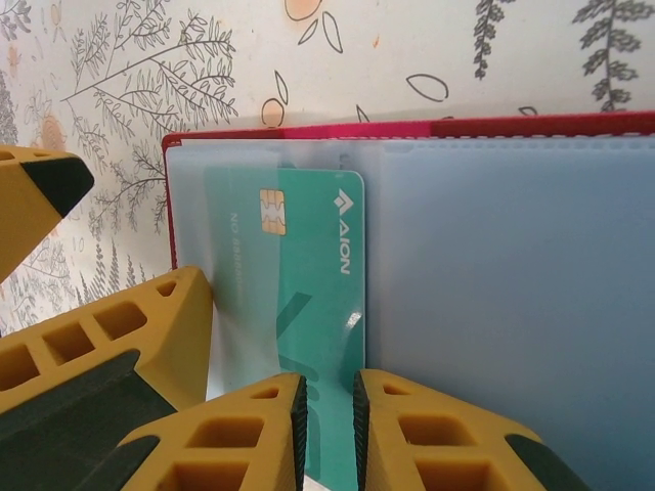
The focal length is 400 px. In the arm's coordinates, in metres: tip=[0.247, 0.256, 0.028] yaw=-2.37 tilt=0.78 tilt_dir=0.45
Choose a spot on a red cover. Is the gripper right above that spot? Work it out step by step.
Red cover: pixel (610, 123)
Going straight down, the gripper lands at: (352, 377)
Gap right in the picture: about 0.045 m
Gap up in the picture: about 0.058 m
Picture right, in the arm's axes = (cos(yaw), sin(yaw)) = (cos(-2.37), sin(-2.37)) = (-0.717, -0.697)
Picture up, in the arm's axes = (-sin(yaw), cos(yaw)) = (0.697, -0.717)
Move = gap right * picture right + gap up * picture up = 0.045 * (-0.717, -0.697) + 0.058 * (0.697, -0.717) = (0.008, -0.073) m
Target = tip + move = (0.247, 0.256) + (0.008, -0.073) = (0.255, 0.183) m
Length of the move = sqrt(0.008^2 + (-0.073)^2) = 0.073 m
Lined up (within 0.02 m)? 0.073 >= 0.02, so no
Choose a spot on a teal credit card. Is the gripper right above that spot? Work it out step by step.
Teal credit card: pixel (288, 225)
Going straight down, the gripper lands at: (352, 377)
Gap right in the picture: about -0.020 m
Gap up in the picture: about 0.036 m
Picture right, in the arm's axes = (cos(yaw), sin(yaw)) = (cos(-2.37), sin(-2.37)) = (-0.717, -0.697)
Picture up, in the arm's axes = (-sin(yaw), cos(yaw)) = (0.697, -0.717)
Move = gap right * picture right + gap up * picture up = -0.020 * (-0.717, -0.697) + 0.036 * (0.697, -0.717) = (0.039, -0.012) m
Target = tip + move = (0.247, 0.256) + (0.039, -0.012) = (0.286, 0.244) m
Length of the move = sqrt(0.039^2 + (-0.012)^2) = 0.041 m
Lined up (within 0.02 m)? 0.041 >= 0.02, so no
